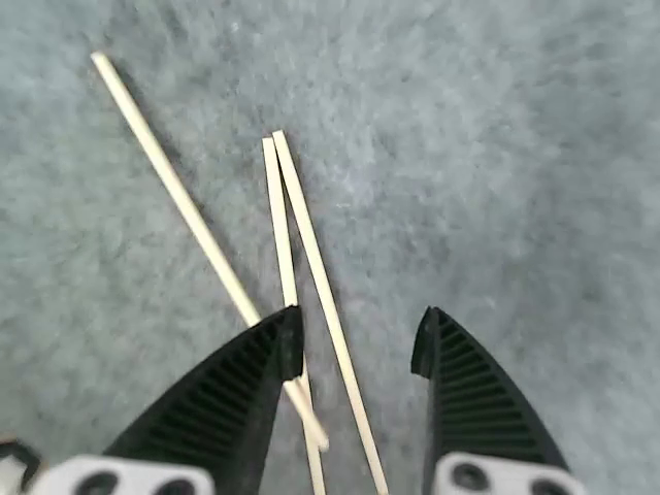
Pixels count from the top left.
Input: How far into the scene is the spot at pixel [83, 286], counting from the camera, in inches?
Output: Measured from the camera, the spot at pixel [83, 286] is 7.8 in away.
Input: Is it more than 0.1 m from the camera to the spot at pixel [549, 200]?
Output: yep
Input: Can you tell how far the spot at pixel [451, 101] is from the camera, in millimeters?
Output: Relative to the camera, the spot at pixel [451, 101] sits at a depth of 192 mm.
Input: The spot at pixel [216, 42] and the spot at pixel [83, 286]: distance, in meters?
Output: The Euclidean distance from the spot at pixel [216, 42] to the spot at pixel [83, 286] measures 0.113 m.
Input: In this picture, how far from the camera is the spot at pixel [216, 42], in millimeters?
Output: The distance from the camera to the spot at pixel [216, 42] is 175 mm.
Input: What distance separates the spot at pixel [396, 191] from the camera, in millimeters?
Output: From the lens, the spot at pixel [396, 191] is about 201 mm away.
